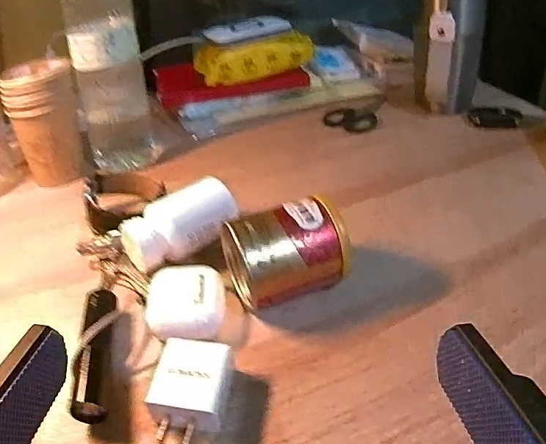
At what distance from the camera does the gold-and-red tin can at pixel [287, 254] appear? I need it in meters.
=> Around 0.234 meters.
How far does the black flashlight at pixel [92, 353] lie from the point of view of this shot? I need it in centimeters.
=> Around 21.7 centimeters.
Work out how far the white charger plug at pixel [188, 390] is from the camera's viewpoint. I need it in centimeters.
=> Around 19.8 centimeters.
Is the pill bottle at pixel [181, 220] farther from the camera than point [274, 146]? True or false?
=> False.
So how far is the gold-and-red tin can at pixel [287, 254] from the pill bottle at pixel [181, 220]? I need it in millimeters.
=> Around 87 millimeters.
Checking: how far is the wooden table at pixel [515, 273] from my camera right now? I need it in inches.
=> Around 10.9 inches.
